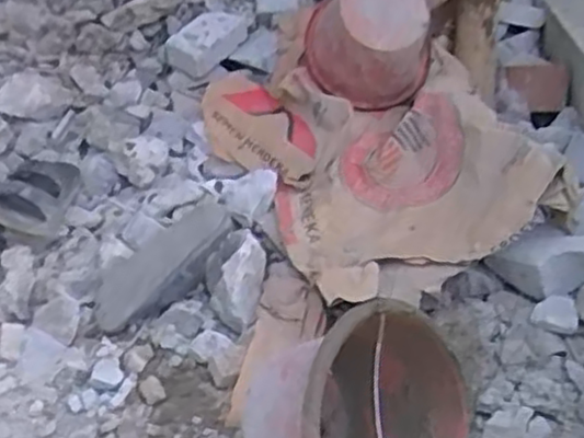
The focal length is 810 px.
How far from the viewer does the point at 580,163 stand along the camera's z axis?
5.093 ft

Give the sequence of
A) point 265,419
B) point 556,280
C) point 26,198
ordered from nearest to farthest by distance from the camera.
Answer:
1. point 265,419
2. point 556,280
3. point 26,198

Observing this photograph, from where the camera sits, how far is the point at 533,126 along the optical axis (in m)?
1.851

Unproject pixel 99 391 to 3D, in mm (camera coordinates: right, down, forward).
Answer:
(-265, 237, 1123)

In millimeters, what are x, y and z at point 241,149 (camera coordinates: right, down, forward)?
(-100, -138, 1608)

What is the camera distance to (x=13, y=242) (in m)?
1.343

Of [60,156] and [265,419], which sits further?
[60,156]

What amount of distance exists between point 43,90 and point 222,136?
408mm

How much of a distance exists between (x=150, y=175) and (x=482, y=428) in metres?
0.810

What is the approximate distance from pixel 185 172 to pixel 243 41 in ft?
1.740

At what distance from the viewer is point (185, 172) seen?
1.563 meters

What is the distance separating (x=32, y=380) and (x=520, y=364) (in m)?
0.687

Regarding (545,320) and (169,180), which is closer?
(545,320)

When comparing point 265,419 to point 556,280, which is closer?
point 265,419

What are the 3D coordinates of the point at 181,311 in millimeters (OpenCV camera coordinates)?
(-169, 142, 1245)

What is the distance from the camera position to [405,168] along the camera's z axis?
143.1 cm

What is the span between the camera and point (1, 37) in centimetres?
189.6

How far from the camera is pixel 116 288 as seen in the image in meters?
1.311

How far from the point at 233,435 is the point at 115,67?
1096mm

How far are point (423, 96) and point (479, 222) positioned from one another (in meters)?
0.365

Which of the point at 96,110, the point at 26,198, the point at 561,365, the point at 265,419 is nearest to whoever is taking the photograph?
the point at 265,419

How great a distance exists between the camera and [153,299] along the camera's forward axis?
1.251 meters

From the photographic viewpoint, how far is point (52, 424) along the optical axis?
1.084 m
